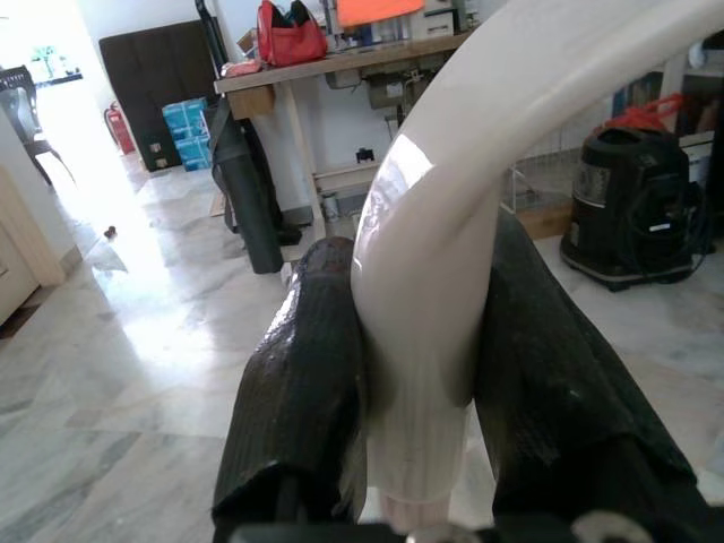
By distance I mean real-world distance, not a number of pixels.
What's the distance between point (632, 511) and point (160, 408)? 50.7 inches
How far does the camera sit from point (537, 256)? 3.0 inches
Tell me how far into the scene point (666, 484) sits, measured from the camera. 2.6 inches
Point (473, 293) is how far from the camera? 2.5 inches
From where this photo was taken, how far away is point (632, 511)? 2.4 inches
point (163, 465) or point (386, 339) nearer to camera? Point (386, 339)
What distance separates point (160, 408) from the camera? 45.9 inches
